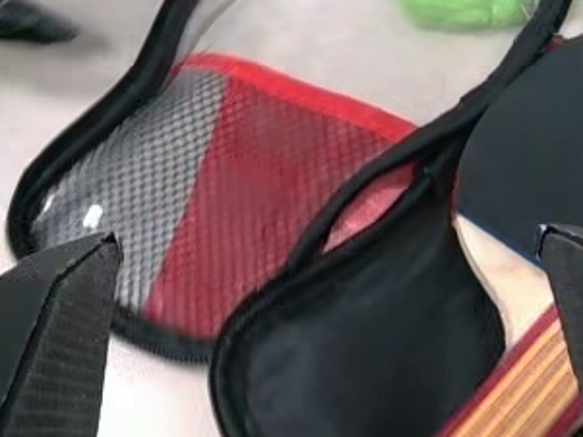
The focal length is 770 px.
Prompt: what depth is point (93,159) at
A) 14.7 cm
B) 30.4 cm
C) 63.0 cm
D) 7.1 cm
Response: B) 30.4 cm

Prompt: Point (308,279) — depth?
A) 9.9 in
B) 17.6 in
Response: A) 9.9 in

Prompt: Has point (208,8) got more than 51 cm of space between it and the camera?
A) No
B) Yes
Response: A) No

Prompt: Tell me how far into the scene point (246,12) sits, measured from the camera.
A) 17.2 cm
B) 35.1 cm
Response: B) 35.1 cm

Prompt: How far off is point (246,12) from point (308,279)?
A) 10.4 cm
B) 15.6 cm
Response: B) 15.6 cm

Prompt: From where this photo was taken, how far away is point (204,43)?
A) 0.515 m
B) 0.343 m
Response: B) 0.343 m

